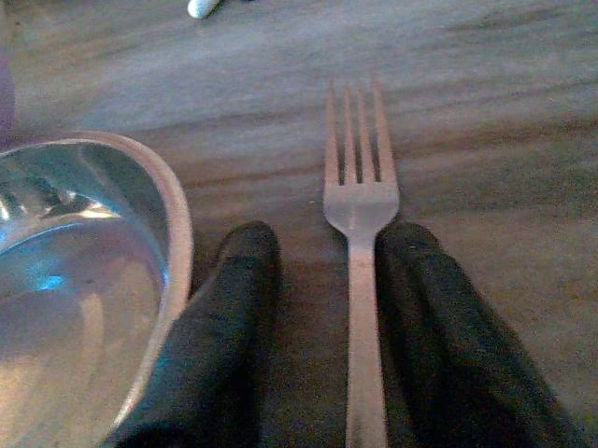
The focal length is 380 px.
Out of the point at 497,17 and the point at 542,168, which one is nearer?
the point at 542,168

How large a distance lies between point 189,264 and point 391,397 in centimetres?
5.4

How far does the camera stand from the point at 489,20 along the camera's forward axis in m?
0.160

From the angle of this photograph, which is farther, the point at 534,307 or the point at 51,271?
the point at 51,271

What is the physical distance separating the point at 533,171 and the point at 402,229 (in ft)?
0.148

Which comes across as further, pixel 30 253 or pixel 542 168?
pixel 30 253

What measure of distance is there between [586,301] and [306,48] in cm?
15.3

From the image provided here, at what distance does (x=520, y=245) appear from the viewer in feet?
0.313

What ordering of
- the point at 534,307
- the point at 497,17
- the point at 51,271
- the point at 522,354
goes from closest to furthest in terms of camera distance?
1. the point at 522,354
2. the point at 534,307
3. the point at 51,271
4. the point at 497,17

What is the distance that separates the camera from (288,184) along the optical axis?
0.420 feet

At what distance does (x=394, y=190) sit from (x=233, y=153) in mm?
65

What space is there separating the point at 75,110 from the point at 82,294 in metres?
0.124

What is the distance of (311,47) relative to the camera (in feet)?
0.592

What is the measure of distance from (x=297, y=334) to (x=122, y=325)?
5.4 centimetres

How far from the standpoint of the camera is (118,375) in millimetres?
102

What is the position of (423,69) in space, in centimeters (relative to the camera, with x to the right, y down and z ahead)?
(5.0, -5.9, 14.8)

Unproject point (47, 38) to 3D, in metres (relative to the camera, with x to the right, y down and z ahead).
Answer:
(-0.184, -0.131, 0.276)

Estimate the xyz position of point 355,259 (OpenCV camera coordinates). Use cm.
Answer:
(1.5, 1.1, 9.6)

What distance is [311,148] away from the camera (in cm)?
13.6

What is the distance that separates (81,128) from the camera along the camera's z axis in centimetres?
18.6

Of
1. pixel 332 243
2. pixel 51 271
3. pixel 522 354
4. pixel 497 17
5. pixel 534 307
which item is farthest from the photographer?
pixel 497 17

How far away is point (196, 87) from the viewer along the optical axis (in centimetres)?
18.2

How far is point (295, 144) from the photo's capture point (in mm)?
139
